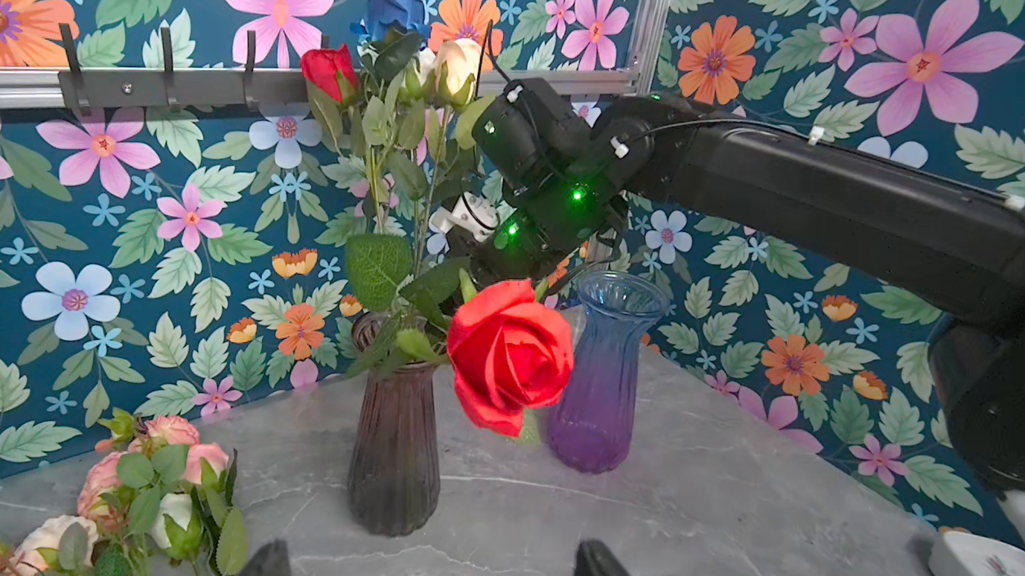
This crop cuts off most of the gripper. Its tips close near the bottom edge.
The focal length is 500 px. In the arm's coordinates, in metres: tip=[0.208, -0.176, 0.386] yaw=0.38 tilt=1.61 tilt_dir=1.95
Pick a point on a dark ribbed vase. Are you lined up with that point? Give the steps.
Dark ribbed vase: at (392, 483)
Going straight down, the gripper lands: below the picture
Offset right in the picture ≈ -0.027 m
Offset up in the picture ≈ 0.322 m
Picture right, in the arm's axes = (cos(yaw), sin(yaw)) = (cos(0.38), sin(0.38)) = (0.929, 0.371)
Picture up, in the arm's axes = (-sin(yaw), cos(yaw)) = (-0.371, 0.929)
Move = offset right · picture right + offset up · picture up = -0.027 · (0.929, 0.371) + 0.322 · (-0.371, 0.929) = (-0.145, 0.289) m
New position = tip + move = (0.208, -0.176) + (-0.145, 0.289) = (0.063, 0.113) m
Length of the move = √((-0.145)² + 0.289²) = 0.323 m
Lined up (within 0.02 m)? 0.323 ≥ 0.02, so no
